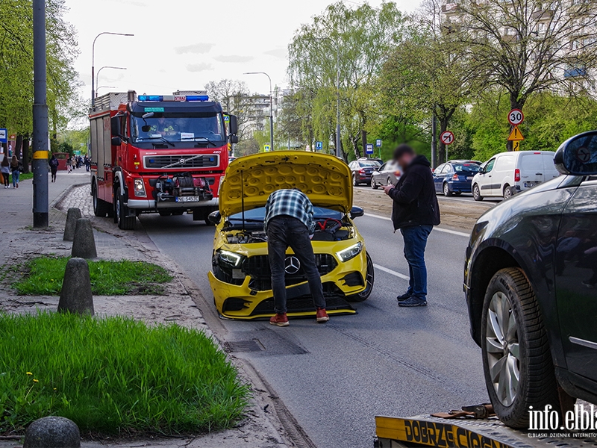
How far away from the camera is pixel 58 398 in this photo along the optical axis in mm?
4648

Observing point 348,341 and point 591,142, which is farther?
point 348,341

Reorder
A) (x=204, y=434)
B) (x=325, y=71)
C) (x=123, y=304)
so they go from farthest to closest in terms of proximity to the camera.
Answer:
(x=325, y=71), (x=123, y=304), (x=204, y=434)

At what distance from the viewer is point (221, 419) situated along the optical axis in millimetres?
4633

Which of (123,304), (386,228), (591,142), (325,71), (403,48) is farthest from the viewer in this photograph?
(325,71)

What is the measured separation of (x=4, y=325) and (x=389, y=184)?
12.9 ft

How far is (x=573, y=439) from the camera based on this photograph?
2955 mm

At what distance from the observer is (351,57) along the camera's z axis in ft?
213

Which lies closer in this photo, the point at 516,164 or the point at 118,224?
the point at 118,224

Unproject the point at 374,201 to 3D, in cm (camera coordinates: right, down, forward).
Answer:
(297, -89, 3018)

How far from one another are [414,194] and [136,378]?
15.1 ft

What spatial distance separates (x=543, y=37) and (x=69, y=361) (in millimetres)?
34641

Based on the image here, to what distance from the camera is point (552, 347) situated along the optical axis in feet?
10.9

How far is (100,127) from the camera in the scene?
22.2 m

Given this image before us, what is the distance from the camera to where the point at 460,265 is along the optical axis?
12266 millimetres

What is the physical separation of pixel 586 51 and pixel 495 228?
27506mm

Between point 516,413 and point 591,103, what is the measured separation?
35703 mm

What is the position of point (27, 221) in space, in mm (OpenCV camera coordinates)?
(-6950, -67, 19892)

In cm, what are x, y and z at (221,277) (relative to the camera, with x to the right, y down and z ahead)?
(-85, 59, 850)

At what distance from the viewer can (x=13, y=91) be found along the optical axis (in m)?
32.1

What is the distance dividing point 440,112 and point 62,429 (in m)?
45.5

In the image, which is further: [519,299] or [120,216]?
[120,216]

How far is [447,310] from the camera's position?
865 centimetres
